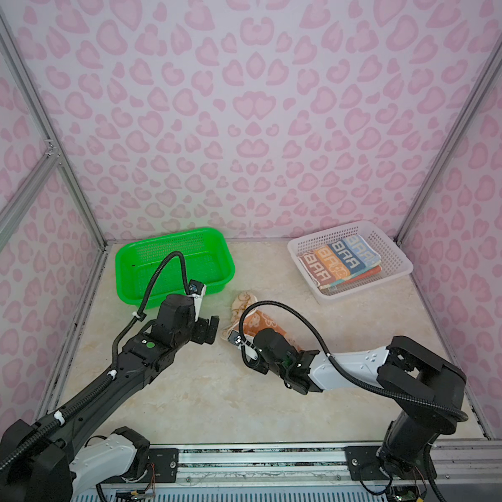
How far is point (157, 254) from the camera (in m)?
1.14
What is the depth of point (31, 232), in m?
0.87
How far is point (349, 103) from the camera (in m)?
0.88
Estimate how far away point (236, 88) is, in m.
0.85
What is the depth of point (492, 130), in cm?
82.7
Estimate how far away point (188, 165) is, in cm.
102.3
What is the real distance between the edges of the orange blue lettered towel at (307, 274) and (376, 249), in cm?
27.4
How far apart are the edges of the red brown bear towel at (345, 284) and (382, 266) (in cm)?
14.8
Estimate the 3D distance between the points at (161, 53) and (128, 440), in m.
0.92
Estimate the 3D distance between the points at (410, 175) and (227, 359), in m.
0.85
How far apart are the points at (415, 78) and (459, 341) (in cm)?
76.9
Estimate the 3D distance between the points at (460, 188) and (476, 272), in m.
0.26
